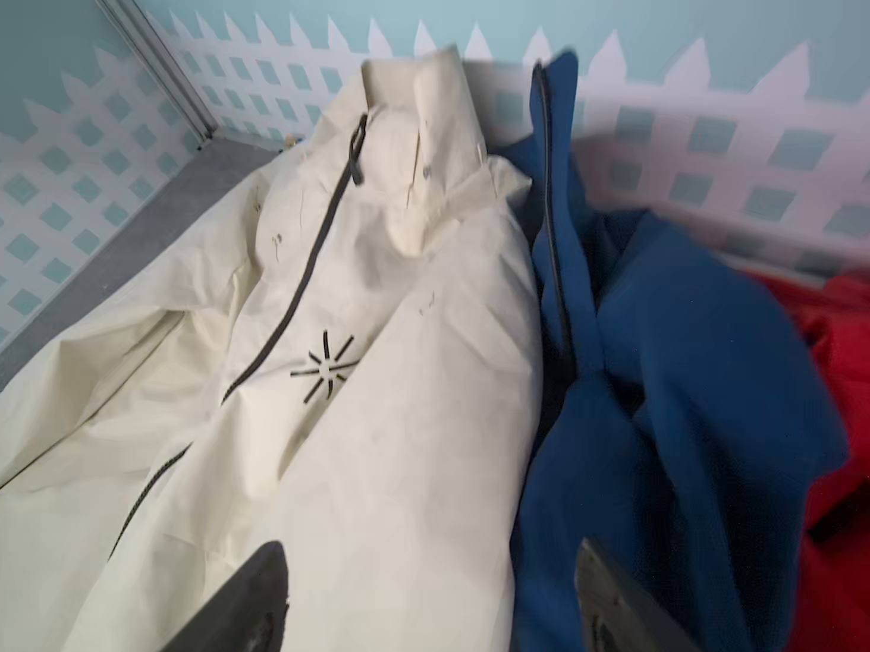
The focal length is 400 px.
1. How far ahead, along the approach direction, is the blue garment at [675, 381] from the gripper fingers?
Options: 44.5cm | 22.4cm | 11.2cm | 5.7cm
5.7cm
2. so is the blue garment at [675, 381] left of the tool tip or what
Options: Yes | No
No
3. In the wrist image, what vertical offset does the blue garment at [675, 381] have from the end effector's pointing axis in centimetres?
1.6cm up
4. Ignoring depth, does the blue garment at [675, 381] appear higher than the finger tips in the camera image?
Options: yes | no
yes
